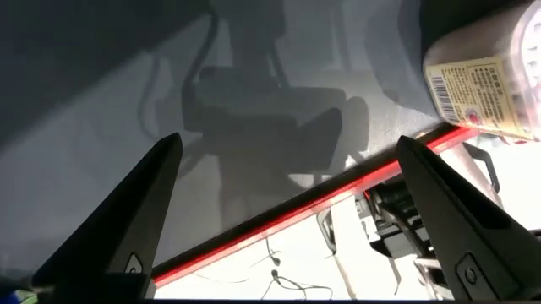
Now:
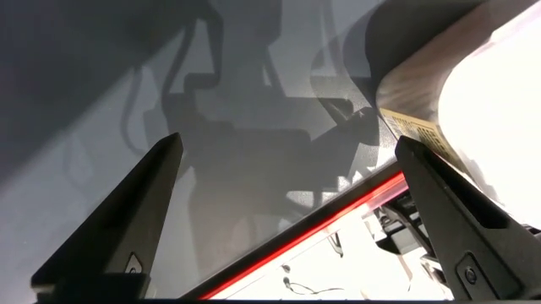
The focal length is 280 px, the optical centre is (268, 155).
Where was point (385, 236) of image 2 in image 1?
[379, 238]
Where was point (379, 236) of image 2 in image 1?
[374, 238]
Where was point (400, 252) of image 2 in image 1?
[391, 256]
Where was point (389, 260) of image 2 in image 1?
[380, 262]
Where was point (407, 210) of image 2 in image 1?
[406, 214]
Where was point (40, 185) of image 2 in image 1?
[106, 108]
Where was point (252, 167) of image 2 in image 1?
[318, 112]
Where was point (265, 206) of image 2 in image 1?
[322, 153]
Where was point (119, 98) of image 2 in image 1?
[202, 28]
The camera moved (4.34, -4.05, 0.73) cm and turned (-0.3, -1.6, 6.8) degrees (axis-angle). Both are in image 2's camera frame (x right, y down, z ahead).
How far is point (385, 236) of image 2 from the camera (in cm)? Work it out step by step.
In image 1: (379, 238)
Lens distortion: small
With the camera's turn undone = (379, 238) rotated by (0.3, 1.6, -6.8) degrees = (397, 223)
Disparity in y = 223 - 236 = -13 px
Pixels from centre = 223 - 155 = 68 px
Depth = (focal length * move down - pixels from centre * move ahead) / disparity = (280 * (-4.05) - 68 * 0.73) / (-13) = (-1134 - 49.64) / (-13) = -1183.64 / (-13) = 91.0 cm
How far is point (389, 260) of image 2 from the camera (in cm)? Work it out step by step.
In image 1: (380, 262)
Lens distortion: small
With the camera's turn undone = (380, 262) rotated by (0.3, 1.6, -6.8) degrees = (401, 247)
Disparity in y = 247 - 260 = -13 px
Pixels from centre = 247 - 155 = 92 px
Depth = (focal length * move down - pixels from centre * move ahead) / disparity = (280 * (-4.05) - 92 * 0.73) / (-13) = (-1134 - 67.16) / (-13) = -1201.16 / (-13) = 92.4 cm
